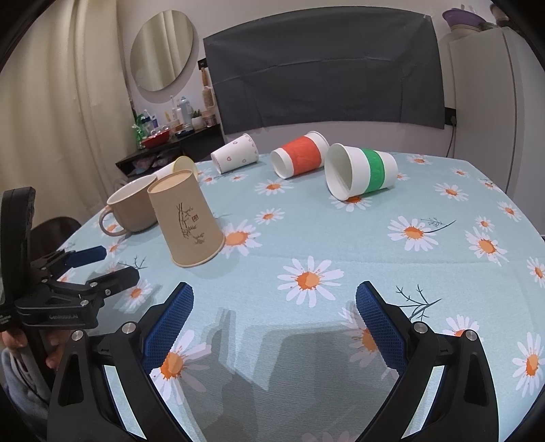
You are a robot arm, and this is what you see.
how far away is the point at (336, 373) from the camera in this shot 10.4 centimeters
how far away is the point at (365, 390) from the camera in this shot 8.8 centimeters
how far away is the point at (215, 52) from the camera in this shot 79.3 centimeters
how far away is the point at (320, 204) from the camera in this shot 27.3 centimeters
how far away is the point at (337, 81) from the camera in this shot 74.0 centimeters
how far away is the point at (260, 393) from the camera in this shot 10.0 centimeters
